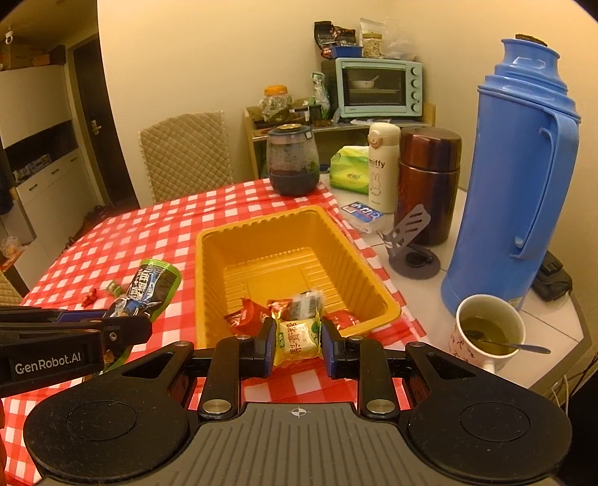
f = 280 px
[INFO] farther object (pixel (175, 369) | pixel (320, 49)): pixel (320, 49)
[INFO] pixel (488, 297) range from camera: 263 mm
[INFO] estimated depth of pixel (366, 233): 507 mm
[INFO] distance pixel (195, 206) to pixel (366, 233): 437 mm
